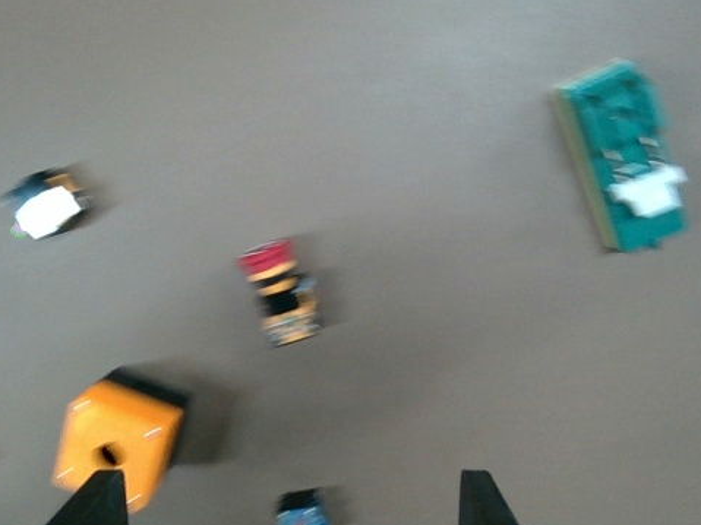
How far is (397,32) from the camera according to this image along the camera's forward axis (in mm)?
399

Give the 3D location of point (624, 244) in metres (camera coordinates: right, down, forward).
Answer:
(0.186, -0.012, 0.388)

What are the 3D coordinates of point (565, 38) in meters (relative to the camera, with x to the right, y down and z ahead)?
(0.144, -0.150, 0.390)

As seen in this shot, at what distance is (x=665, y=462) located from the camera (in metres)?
0.445

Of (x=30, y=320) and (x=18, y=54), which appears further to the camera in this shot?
(x=30, y=320)

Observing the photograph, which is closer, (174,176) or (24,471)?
(174,176)

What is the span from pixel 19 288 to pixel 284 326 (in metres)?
0.232

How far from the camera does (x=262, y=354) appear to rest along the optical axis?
0.458m

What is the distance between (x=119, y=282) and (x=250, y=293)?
0.110 m

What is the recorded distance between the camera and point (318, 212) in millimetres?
430

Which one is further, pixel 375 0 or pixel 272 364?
pixel 272 364

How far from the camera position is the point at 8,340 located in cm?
47.7

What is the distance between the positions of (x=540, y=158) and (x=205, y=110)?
24.5 cm

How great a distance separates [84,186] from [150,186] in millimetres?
54

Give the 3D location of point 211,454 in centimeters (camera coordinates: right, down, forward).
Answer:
(-12.1, 16.7, 48.2)

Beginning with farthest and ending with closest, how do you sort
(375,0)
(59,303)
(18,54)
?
(59,303) → (18,54) → (375,0)

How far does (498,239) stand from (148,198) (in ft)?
0.878

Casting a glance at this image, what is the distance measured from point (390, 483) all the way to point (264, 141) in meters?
0.298

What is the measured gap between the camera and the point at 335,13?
1.314ft

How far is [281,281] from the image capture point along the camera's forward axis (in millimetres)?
419

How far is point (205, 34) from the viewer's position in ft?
1.349

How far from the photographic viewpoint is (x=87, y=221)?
44.8 centimetres

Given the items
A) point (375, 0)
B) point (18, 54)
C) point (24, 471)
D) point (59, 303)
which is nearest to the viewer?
point (375, 0)
